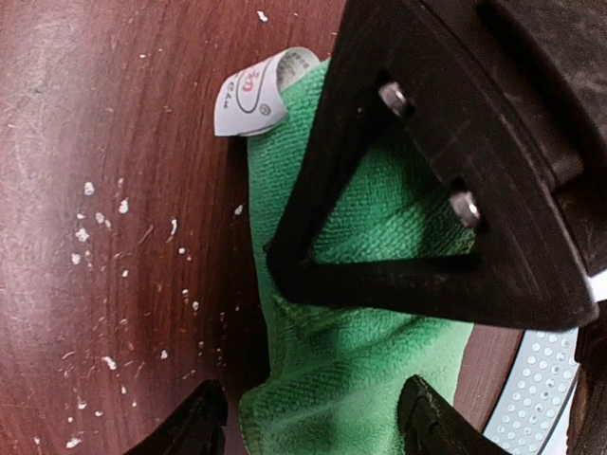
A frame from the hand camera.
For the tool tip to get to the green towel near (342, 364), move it nine millimetres to the right, fourteen millimetres up and two millimetres forward.
